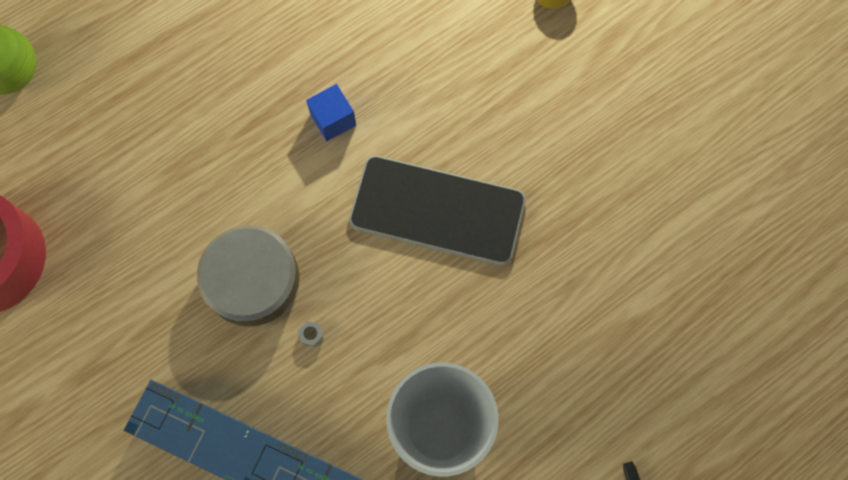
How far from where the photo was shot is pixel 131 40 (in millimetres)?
870

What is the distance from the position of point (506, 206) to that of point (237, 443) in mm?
311

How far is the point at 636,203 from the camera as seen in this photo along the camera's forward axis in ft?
2.706

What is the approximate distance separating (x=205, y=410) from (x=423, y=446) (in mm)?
184

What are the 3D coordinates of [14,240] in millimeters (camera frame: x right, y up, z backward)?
(-348, 0, -765)

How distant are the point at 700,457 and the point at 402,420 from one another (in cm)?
25.7

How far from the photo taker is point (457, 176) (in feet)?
2.701

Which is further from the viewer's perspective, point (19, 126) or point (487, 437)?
point (19, 126)

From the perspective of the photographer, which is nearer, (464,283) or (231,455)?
(231,455)

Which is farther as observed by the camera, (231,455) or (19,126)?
(19,126)

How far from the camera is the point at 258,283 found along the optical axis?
2.519 ft

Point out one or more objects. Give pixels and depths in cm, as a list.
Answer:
- cup (442, 419): 76.7 cm
- can (248, 275): 77.0 cm

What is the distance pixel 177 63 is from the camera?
2.832 feet

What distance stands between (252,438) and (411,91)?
1.152 ft

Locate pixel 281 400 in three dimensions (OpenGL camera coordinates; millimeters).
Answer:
(-123, -138, -775)

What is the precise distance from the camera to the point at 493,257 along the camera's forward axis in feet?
2.632

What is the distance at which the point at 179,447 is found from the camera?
2.390 ft

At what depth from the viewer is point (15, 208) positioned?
0.776 metres
